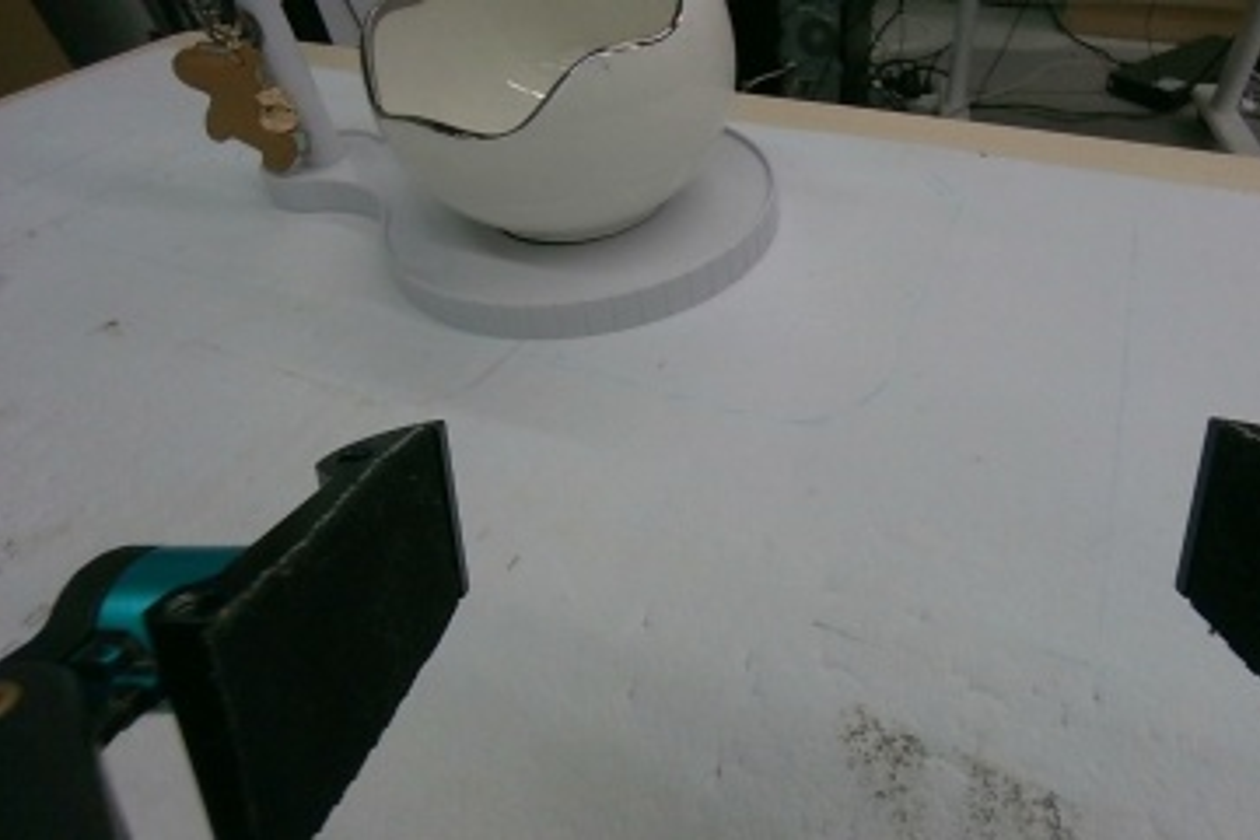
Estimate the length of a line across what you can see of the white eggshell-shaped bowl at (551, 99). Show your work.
Real span ≈ 11.7 cm
Edge pixels: (379, 120), (722, 120)
Span in pixels = 722 - 379 = 343 px
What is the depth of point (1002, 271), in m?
0.29
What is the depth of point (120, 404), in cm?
26.5
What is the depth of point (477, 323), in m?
0.28
